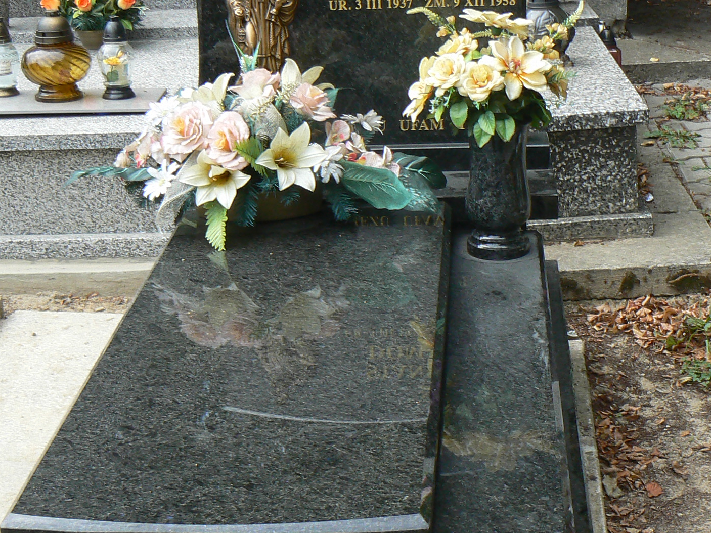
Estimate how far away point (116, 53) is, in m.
4.75
